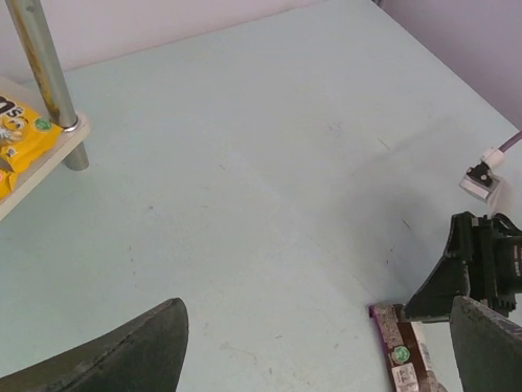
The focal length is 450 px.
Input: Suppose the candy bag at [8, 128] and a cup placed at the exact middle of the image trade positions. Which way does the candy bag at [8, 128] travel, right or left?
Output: right
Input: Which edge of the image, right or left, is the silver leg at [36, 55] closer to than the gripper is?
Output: left
